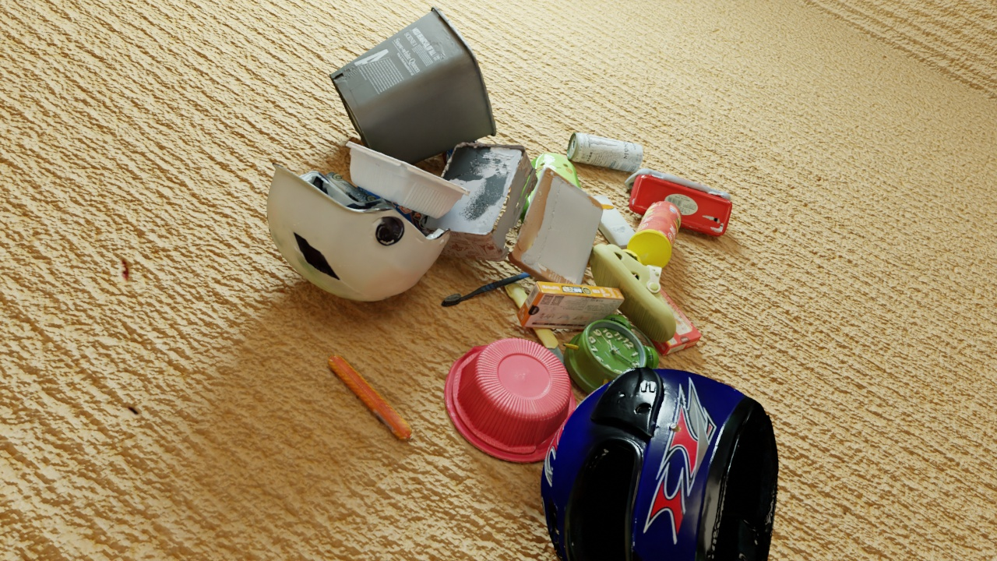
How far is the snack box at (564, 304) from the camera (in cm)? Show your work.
Edges: (523, 304), (619, 306)
Actual size across the line of sight: about 14.7 cm
Apparent size = sqrt((619 - 523)^2 + (306 - 304)^2) = 96 px
Focal length: about 710 px
Distance from the camera = focal length * actual size / apparent size = 710 * 14.7 / 96 = 108.7 cm
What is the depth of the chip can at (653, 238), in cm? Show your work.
Edges: (674, 204), (642, 263)
Actual size across the line of sight: about 11.7 cm
Apparent size = sqrt((674 - 642)^2 + (263 - 204)^2) = 67 px
Distance from the camera = focal length * actual size / apparent size = 710 * 11.7 / 67 = 124.0 cm
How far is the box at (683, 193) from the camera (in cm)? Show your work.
Edges: (625, 183), (730, 214)
Actual size across the line of sight: about 21.5 cm
Apparent size = sqrt((730 - 625)^2 + (214 - 183)^2) = 109 px
Distance from the camera = focal length * actual size / apparent size = 710 * 21.5 / 109 = 140.0 cm
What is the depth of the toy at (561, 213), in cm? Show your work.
Edges: (576, 184), (535, 277)
Actual size across the line of sight: about 18.0 cm
Apparent size = sqrt((576 - 535)^2 + (277 - 184)^2) = 102 px
Distance from the camera = focal length * actual size / apparent size = 710 * 18.0 / 102 = 125.3 cm
